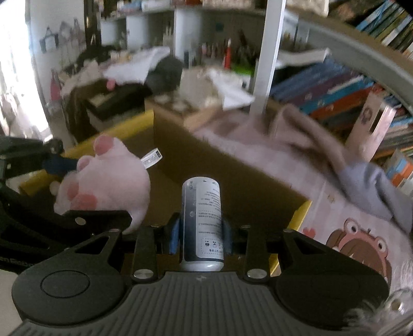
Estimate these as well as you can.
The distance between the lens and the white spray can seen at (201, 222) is 0.123 m.
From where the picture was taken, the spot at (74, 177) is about 0.141 m away.
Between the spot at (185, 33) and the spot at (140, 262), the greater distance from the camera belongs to the spot at (185, 33).
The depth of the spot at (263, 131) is 0.398 m.
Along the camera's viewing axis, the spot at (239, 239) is 0.095 m out.
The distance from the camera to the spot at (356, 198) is 0.296 m.
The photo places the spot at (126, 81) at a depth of 0.557 m.
